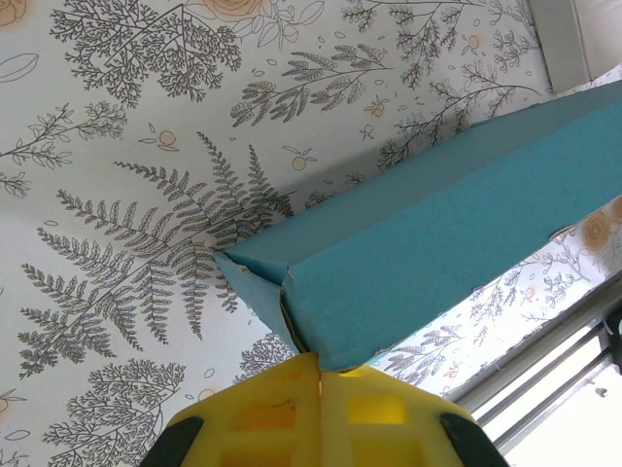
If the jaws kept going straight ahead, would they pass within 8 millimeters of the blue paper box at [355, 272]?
no
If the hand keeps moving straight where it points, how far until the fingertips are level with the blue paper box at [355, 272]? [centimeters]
2.1
